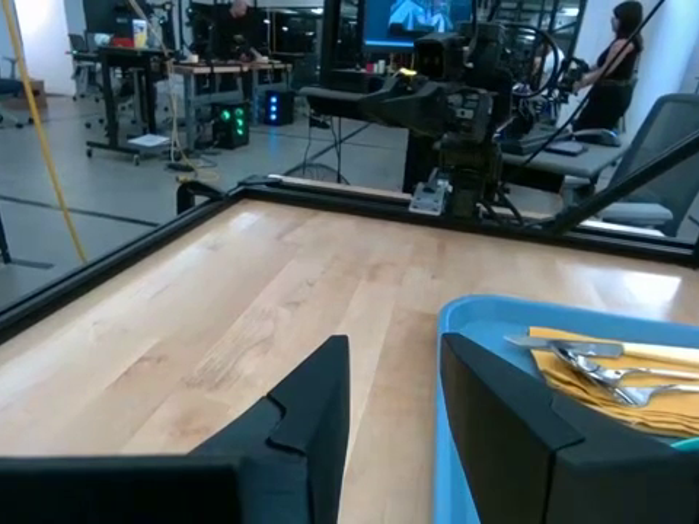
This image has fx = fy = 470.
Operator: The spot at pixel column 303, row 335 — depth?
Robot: 44.4 cm.
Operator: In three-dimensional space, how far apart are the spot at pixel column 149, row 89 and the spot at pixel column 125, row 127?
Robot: 52.2 cm.
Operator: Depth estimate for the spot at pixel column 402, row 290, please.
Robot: 54.9 cm.
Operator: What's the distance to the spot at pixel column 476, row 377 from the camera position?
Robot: 8.2 cm.
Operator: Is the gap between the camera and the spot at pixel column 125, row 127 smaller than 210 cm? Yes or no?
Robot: No.
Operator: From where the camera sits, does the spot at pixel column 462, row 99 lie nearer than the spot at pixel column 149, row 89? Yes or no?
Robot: Yes.
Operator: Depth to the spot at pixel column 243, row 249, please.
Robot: 61.9 cm.
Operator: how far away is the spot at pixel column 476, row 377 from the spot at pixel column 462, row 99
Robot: 52.1 cm.
